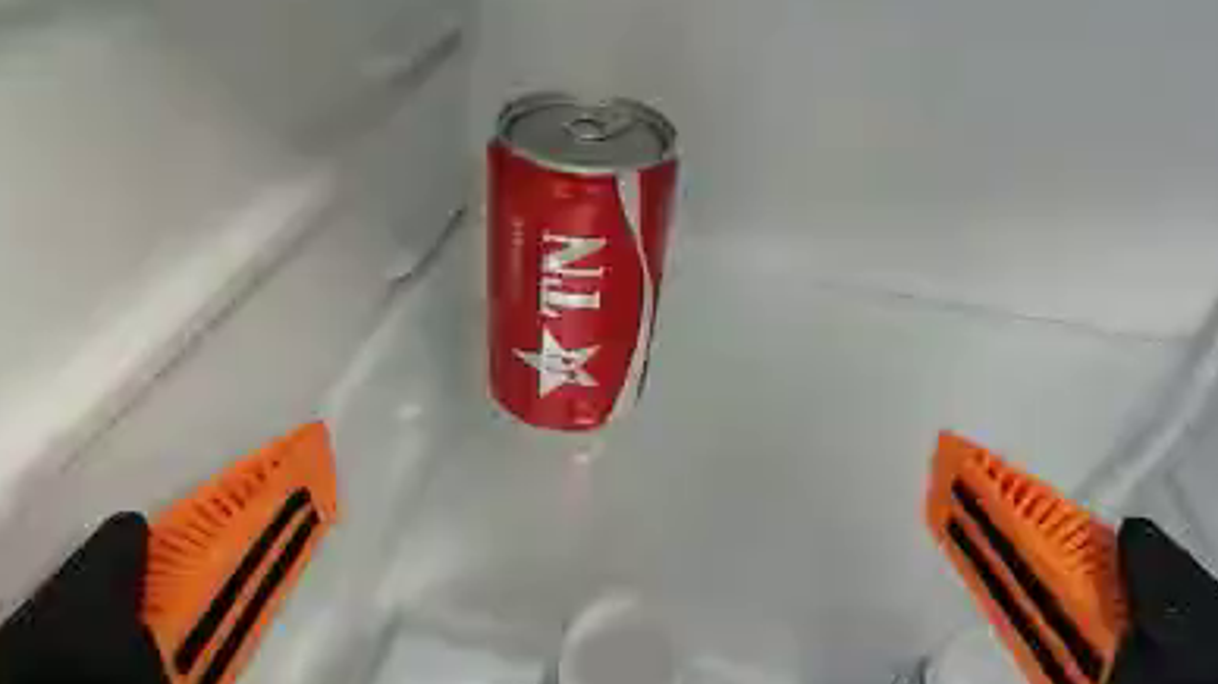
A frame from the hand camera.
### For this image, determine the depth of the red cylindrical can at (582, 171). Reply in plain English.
The red cylindrical can at (582, 171) lies at roughly 20.4 cm from the camera.

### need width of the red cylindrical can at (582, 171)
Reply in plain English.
The red cylindrical can at (582, 171) is roughly 5.3 cm across.

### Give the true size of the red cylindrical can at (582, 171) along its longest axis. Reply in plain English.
Measured along its longest side, the red cylindrical can at (582, 171) is about 10.6 cm.

